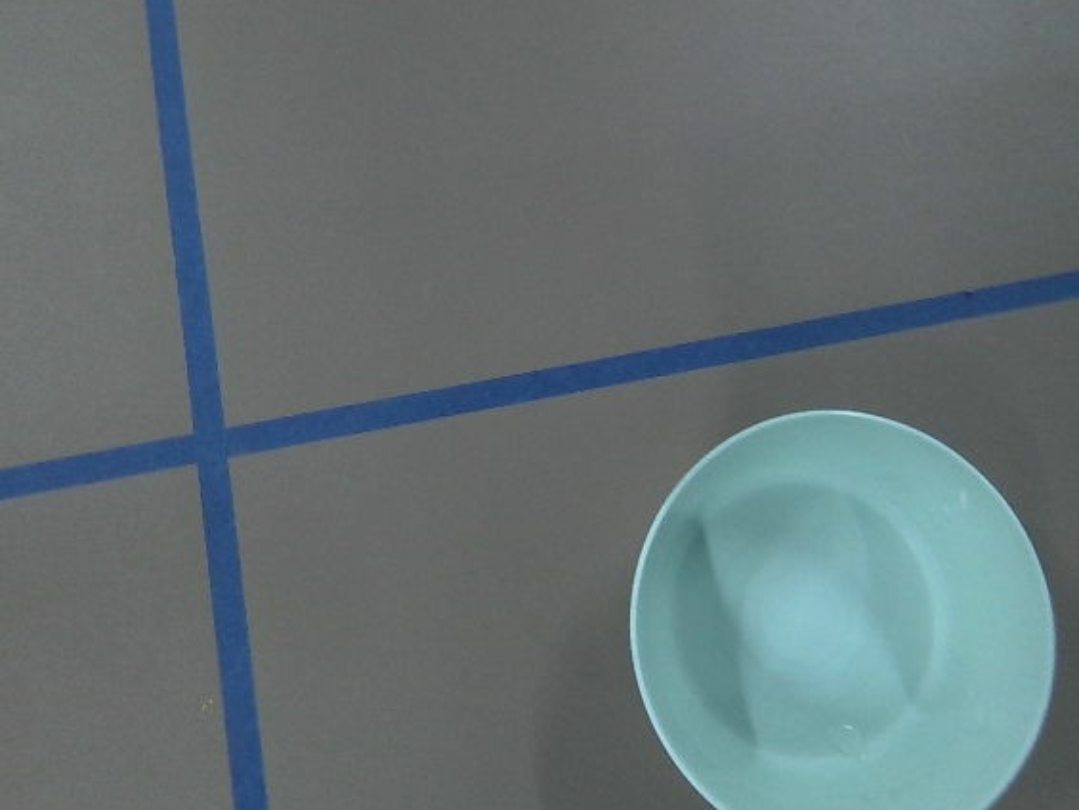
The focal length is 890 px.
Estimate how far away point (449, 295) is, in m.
0.31
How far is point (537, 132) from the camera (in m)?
0.33
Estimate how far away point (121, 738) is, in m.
0.28
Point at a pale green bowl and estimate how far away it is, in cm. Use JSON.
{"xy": [843, 614], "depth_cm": 29.6}
